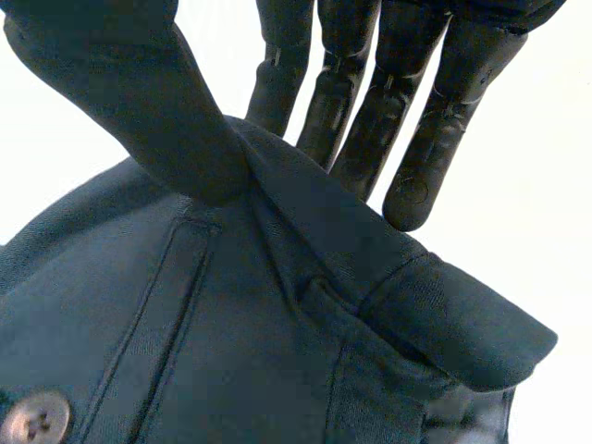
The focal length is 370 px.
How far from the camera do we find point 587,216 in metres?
0.448

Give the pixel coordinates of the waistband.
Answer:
[370, 268]

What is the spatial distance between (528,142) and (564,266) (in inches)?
6.68

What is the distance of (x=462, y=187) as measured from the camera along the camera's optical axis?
554 millimetres

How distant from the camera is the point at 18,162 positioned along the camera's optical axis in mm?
641

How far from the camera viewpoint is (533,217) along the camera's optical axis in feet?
1.605

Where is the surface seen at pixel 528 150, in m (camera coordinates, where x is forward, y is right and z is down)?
(0.488, 0.319, -0.093)

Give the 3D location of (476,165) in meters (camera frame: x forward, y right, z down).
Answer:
(0.536, 0.272, -0.080)

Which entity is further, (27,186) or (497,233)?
(27,186)

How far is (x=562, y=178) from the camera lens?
46.3cm

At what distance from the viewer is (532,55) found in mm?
476

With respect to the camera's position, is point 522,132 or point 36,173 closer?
point 522,132

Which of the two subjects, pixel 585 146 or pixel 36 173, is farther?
pixel 36 173

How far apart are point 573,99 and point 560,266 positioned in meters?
0.213

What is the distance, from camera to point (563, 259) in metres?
0.468

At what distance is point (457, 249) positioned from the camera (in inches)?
22.11

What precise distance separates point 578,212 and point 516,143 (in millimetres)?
116

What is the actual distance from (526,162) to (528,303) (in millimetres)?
191
